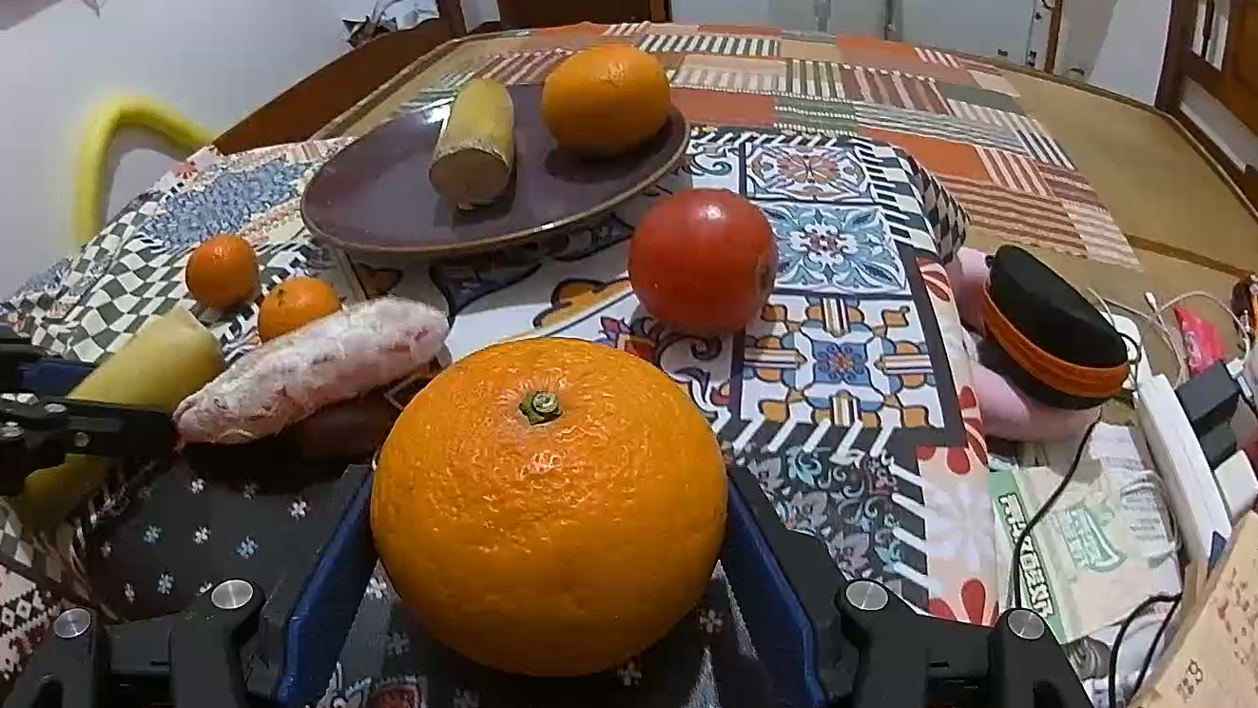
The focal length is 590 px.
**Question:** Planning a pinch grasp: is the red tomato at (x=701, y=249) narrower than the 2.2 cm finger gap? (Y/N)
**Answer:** N

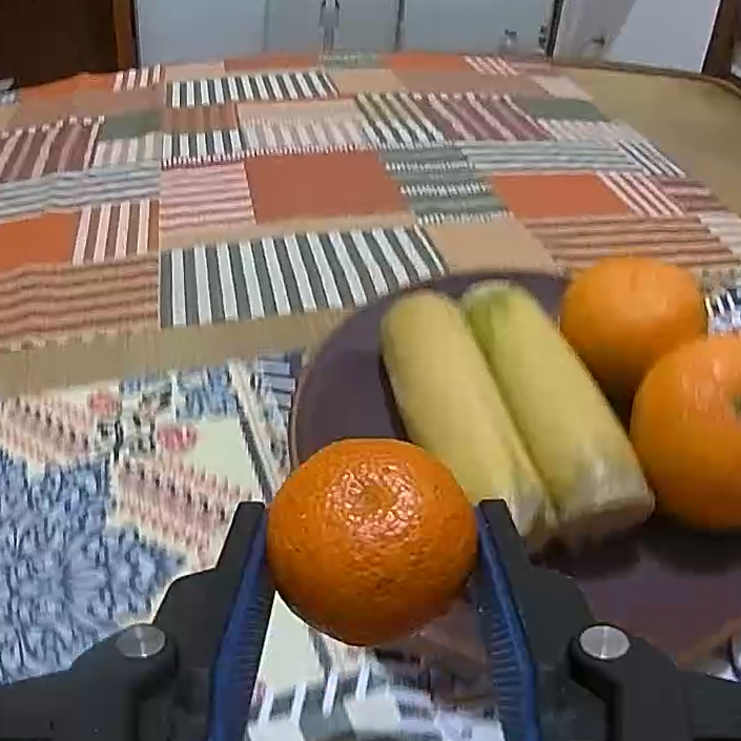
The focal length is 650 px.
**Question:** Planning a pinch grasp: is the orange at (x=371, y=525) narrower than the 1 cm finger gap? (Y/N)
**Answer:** N

